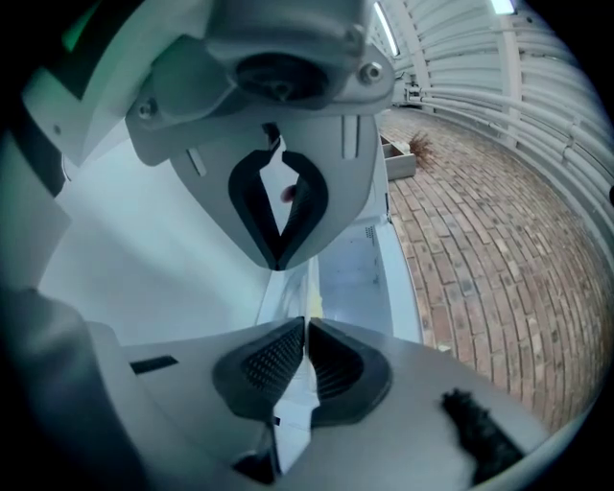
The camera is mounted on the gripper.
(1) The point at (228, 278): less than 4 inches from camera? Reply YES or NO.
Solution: NO
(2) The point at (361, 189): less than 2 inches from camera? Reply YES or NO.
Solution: NO
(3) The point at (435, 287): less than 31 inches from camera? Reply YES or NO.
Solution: YES
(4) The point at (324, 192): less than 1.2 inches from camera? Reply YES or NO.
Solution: NO
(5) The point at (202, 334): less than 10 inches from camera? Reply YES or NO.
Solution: YES
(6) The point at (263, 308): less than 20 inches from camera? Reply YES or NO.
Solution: YES
